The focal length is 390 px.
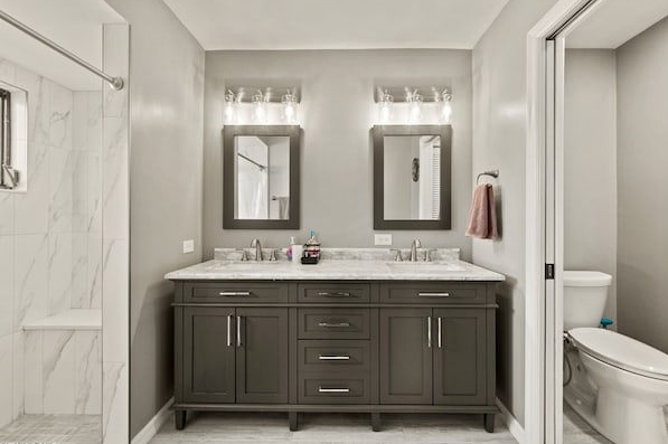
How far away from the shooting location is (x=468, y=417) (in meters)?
2.33

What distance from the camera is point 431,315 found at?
7.18 feet

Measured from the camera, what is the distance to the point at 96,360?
2.42 metres

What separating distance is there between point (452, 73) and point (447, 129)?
17.0 inches

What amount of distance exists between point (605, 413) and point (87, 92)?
3.81 metres

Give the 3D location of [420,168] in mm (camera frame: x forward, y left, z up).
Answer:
(2915, -653, 407)

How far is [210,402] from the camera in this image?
7.25 ft

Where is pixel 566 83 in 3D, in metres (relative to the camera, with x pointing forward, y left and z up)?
(2.59, -1.57, 0.94)

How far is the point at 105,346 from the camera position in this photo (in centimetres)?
196

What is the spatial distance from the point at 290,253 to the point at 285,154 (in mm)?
752

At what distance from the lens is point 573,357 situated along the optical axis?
8.20 feet

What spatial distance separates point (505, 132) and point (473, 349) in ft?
4.21

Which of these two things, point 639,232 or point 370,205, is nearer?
point 639,232

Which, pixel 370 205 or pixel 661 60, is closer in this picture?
pixel 661 60

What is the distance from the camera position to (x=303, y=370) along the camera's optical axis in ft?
7.23

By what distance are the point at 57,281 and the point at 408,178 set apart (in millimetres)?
2558

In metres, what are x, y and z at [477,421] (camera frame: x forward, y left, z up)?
(2.29, -0.86, -1.19)

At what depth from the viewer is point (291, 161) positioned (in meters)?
2.95

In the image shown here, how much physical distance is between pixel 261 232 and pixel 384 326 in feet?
4.13

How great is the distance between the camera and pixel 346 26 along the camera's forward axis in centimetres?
260
